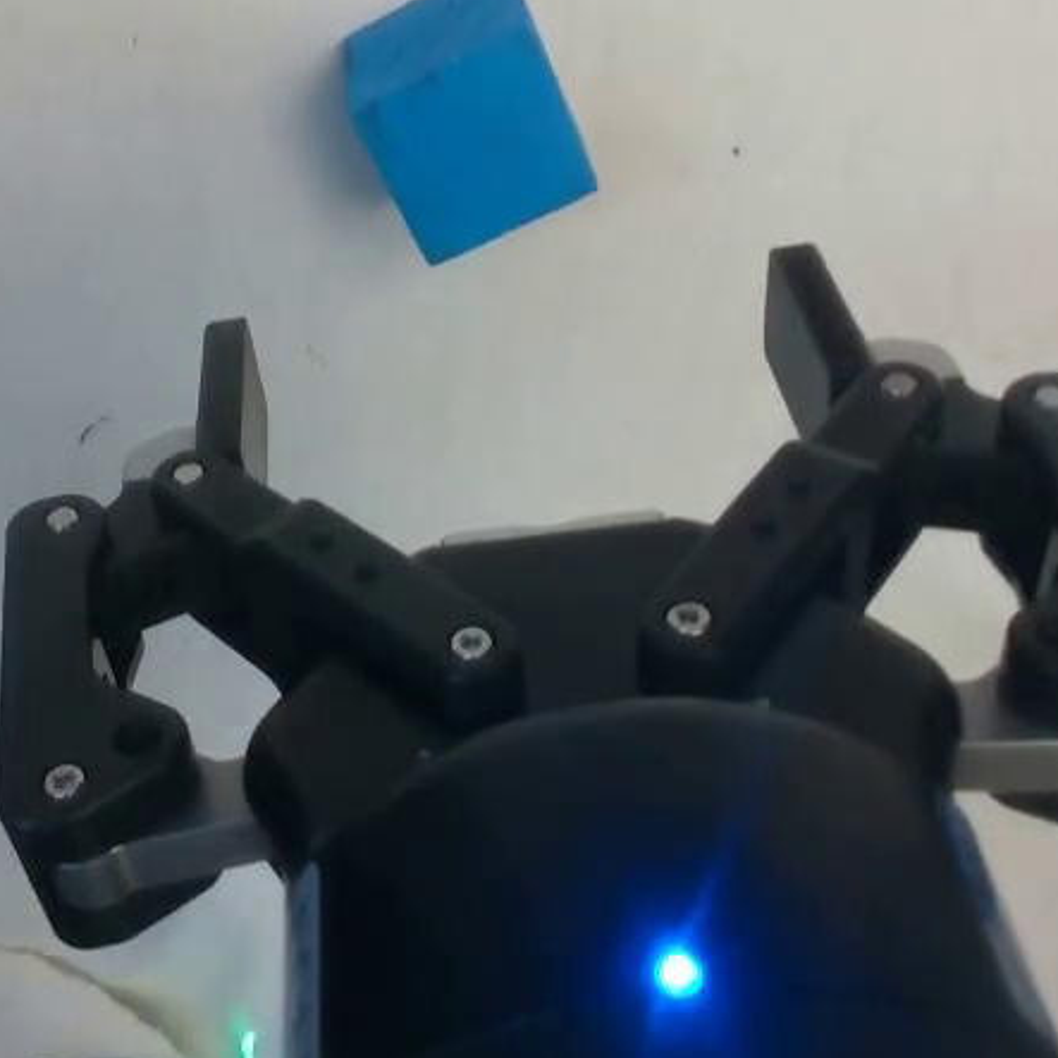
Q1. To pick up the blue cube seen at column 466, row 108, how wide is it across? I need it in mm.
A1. I'd put it at 49 millimetres.

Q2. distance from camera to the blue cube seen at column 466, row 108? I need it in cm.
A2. I'd estimate 35.9 centimetres.

